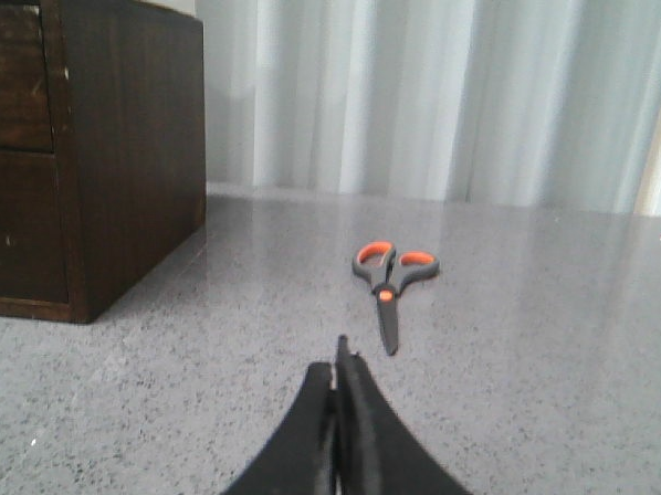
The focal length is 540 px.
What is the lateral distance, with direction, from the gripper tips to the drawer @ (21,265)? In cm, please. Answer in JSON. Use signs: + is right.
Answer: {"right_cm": -20.0}
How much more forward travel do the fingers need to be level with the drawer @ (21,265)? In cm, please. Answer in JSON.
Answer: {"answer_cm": 22.4}
